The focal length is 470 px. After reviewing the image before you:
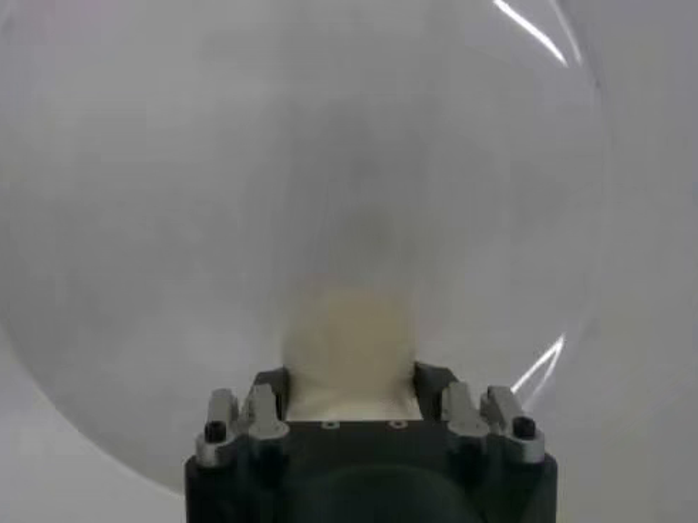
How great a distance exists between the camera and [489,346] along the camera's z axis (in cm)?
26.9

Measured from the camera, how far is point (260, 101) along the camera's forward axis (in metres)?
0.229

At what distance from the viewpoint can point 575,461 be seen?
0.303m

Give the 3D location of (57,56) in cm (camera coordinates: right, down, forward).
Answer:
(-12.8, -9.0, 20.2)

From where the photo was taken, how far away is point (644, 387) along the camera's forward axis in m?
0.311

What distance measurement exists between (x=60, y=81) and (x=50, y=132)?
2.3cm

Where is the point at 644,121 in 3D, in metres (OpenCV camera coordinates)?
(0.177, -0.084, 0.288)

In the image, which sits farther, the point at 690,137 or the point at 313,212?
the point at 690,137

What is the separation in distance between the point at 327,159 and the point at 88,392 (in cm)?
16.4

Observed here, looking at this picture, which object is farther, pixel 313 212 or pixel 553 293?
pixel 553 293

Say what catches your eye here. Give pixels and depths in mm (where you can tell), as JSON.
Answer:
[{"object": "plate", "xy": [159, 215], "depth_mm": 223}, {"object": "bun", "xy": [349, 330]}]

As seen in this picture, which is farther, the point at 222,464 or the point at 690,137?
the point at 690,137

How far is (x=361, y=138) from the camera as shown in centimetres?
24.3

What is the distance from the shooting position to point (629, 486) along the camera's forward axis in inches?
12.48

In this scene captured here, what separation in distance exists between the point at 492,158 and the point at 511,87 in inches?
1.48

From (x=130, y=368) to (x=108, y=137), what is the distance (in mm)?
110

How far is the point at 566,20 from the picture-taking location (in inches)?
9.81

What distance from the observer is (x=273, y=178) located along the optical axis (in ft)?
0.768
